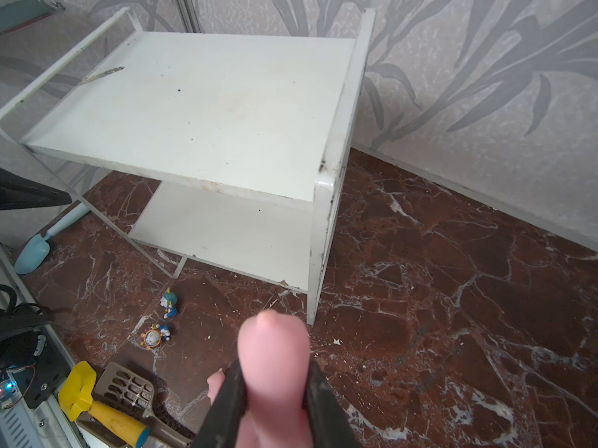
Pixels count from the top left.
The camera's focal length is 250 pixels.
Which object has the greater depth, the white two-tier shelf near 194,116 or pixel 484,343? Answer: pixel 484,343
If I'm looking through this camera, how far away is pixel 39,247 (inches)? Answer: approx. 20.3 in
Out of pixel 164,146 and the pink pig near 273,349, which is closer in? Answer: the pink pig near 273,349
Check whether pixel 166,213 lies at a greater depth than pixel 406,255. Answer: no
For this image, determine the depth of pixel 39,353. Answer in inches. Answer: approx. 16.2 in
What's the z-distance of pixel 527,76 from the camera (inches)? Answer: approx. 17.0 in
